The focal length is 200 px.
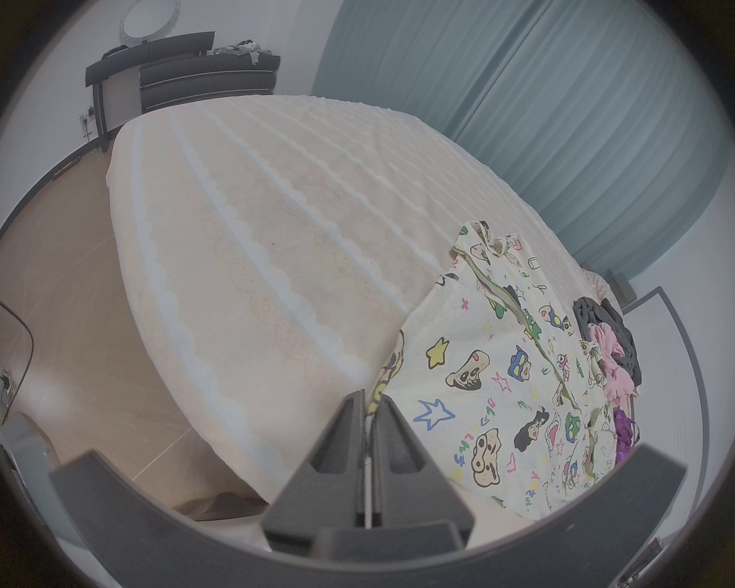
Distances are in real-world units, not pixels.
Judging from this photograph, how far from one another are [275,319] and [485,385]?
0.559 ft

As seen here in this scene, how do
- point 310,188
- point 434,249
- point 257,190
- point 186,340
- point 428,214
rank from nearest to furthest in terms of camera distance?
1. point 186,340
2. point 257,190
3. point 310,188
4. point 434,249
5. point 428,214

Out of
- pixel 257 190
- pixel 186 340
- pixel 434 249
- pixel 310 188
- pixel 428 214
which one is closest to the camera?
pixel 186 340

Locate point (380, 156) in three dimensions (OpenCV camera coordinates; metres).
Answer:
(0.028, -0.272, 0.344)

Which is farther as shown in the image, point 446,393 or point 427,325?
point 427,325

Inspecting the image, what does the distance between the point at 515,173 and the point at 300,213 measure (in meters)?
1.586

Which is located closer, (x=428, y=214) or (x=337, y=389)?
(x=337, y=389)

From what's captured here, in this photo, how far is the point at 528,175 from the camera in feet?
3.249

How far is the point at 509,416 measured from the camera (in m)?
0.129

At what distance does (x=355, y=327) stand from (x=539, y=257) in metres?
0.580

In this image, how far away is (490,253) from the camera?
0.288 metres

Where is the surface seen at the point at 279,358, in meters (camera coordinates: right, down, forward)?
(-0.054, 0.040, 0.114)

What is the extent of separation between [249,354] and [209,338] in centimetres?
2.8

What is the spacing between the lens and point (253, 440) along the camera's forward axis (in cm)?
8.7

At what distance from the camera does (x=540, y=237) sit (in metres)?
0.584

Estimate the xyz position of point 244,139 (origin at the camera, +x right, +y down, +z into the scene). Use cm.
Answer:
(-18.6, -23.4, 22.4)

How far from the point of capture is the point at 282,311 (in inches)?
5.11

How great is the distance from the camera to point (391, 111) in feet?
2.652

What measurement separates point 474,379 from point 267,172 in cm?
30.3

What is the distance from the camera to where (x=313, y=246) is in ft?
0.553

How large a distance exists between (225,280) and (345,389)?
0.369 feet

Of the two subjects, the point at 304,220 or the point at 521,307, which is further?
the point at 521,307

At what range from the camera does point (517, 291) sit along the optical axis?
0.260m
